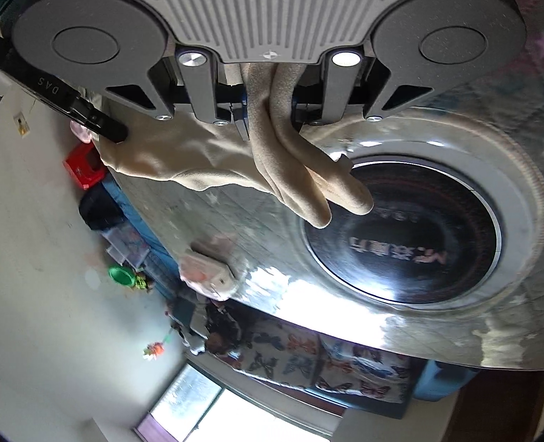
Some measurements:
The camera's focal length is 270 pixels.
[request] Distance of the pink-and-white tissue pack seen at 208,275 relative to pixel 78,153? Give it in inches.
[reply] 65.3in
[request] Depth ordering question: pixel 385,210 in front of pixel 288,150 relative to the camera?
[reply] no
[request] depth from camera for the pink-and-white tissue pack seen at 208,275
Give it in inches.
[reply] 20.4in
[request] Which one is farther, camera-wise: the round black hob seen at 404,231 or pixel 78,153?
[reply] pixel 78,153
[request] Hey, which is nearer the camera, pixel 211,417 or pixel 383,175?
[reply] pixel 383,175
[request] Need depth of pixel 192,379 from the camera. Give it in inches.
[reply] 106.3in
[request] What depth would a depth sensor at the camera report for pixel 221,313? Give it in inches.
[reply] 71.0in
